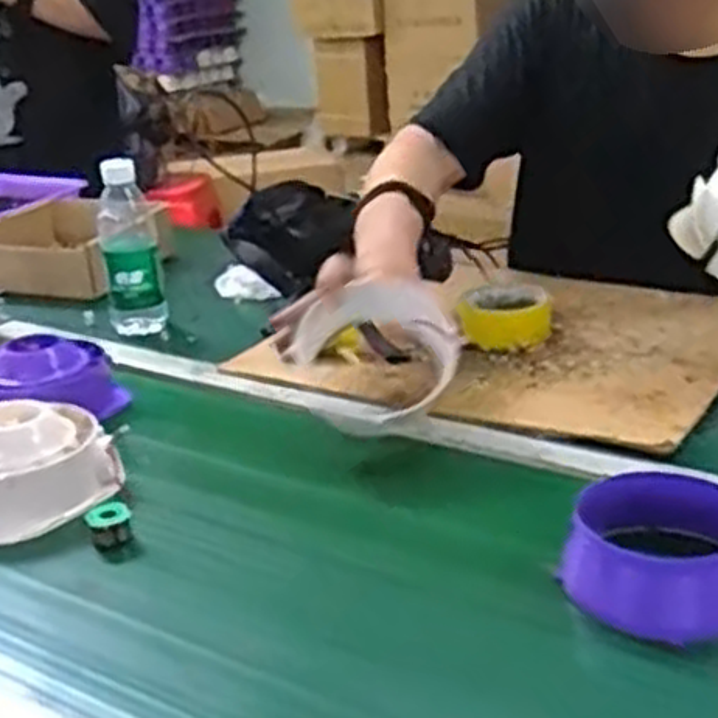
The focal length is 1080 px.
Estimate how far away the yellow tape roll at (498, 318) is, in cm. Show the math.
Edge pixels: (457, 317), (552, 317)
Actual size ≈ 9.9 cm
Apparent size = 552 - 457 = 95 px
Distance = focal length × actual size / apparent size = 1080 × 9.9 / 95 = 112.5 cm
